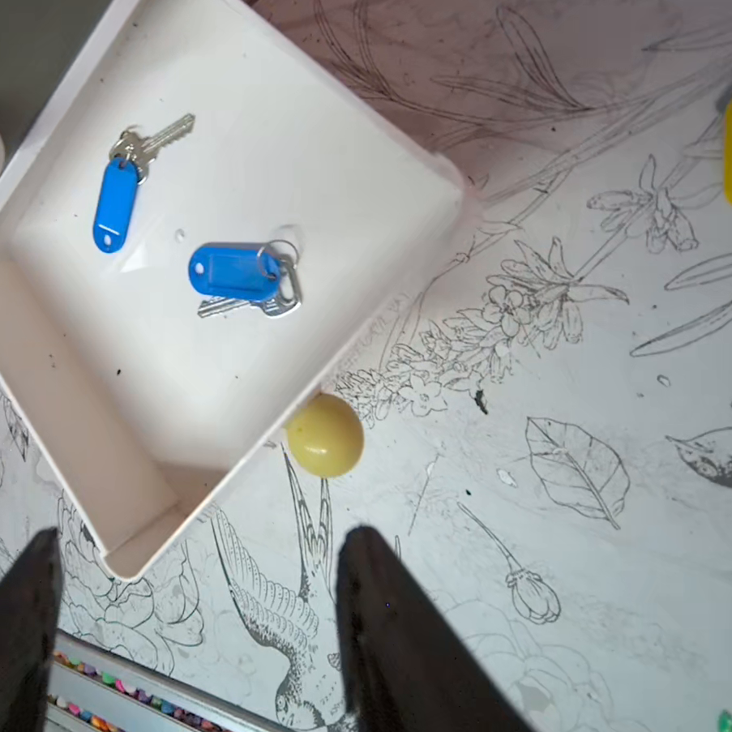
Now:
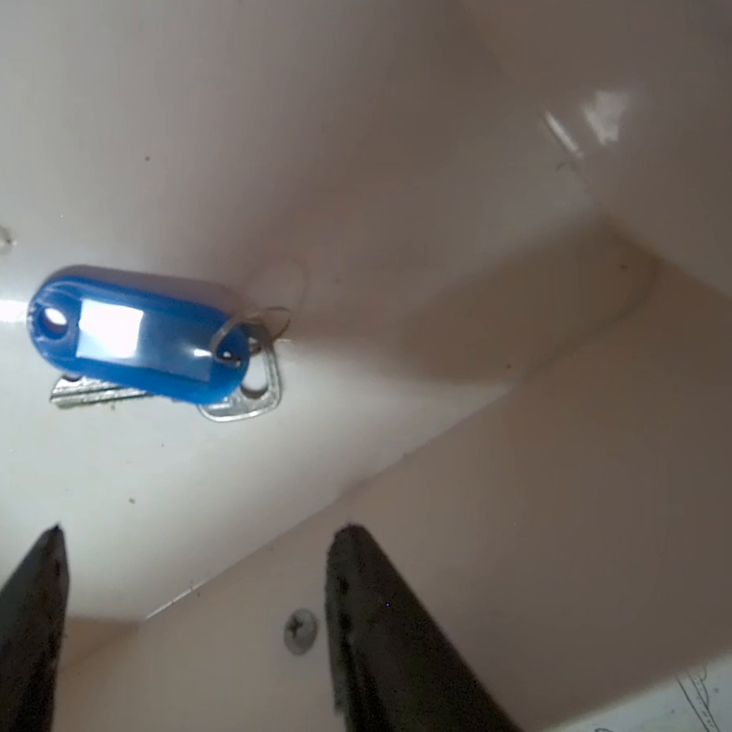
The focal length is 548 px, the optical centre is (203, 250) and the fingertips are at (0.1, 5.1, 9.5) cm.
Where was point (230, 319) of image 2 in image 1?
[269, 256]
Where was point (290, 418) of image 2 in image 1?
[307, 314]
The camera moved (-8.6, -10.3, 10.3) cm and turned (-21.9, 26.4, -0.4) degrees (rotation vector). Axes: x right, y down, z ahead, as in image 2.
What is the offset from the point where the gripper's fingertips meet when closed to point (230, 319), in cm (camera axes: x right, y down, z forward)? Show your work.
In image 1: (269, 256)
Lens distortion: small
With the camera's turn undone = (269, 256) rotated by (21.9, -26.4, 0.4) degrees = (1, 26)
Shift in y = 26 - 319 = -293 px
Pixels from centre = 26 - 250 = -224 px
Depth = (focal length · move down - pixels from centre · move ahead) / shift = (548 · (-10.3) - (-224) · 10.3) / (-293) = (-5644.4 - (-2307.2)) / (-293) = -3337.2 / (-293) = 11.4 cm
Right of the camera = (x - centre x) · depth / focal length = (230 - 203) · 11.4 / 548 = 0.6 cm
Down from the camera = (y - centre y) · depth / focal length = (319 - 250) · 11.4 / 548 = 1.4 cm
From the fingertips = (right, down, depth) - fingertips = (0.6, 1.4, 11.4) - (0.1, 5.1, 9.5) = (0.5, -3.7, 1.9) cm
Between the fingers? no
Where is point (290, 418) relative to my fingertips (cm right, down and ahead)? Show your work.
In image 1: (307, 314)
Lens distortion: small
With the camera's turn undone = (307, 314) rotated by (21.9, -26.4, 0.4) degrees = (46, 96)
Shift in y = 96 - 418 = -322 px
Pixels from centre = 96 - 250 = -154 px
Depth = (focal length · move down - pixels from centre · move ahead) / shift = (548 · (-10.3) - (-154) · 10.3) / (-322) = (-5644.4 - (-1586.2)) / (-322) = -4058.2 / (-322) = 12.6 cm
Right of the camera ≈ 2.0 cm
Down from the camera ≈ 3.6 cm
From the fingertips = (right, down, depth) - fingertips = (2.0, 3.6, 12.6) - (0.1, 5.1, 9.5) = (1.9, -1.5, 3.1) cm
Between the fingers? no
